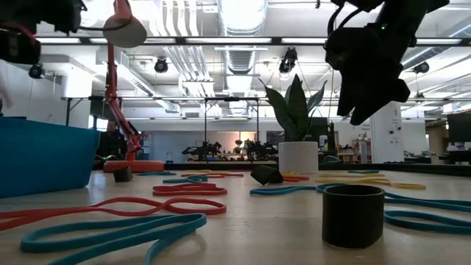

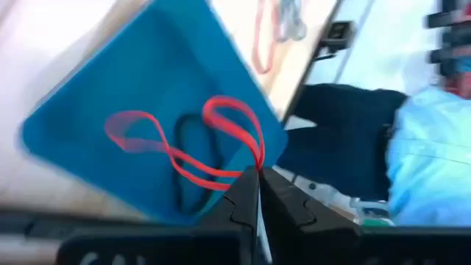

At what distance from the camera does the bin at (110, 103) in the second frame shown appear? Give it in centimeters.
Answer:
Roughly 23.6 cm
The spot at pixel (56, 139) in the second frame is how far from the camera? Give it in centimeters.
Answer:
Roughly 21.3 cm
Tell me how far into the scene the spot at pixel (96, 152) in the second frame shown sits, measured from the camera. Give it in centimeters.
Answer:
Roughly 23.9 cm
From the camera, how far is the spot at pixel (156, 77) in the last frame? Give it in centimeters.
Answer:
Roughly 26.3 cm
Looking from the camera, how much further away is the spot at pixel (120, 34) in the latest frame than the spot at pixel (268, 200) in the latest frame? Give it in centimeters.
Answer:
Roughly 14.1 cm
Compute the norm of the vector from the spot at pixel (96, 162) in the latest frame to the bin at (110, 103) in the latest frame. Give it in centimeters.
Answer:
Roughly 6.2 cm
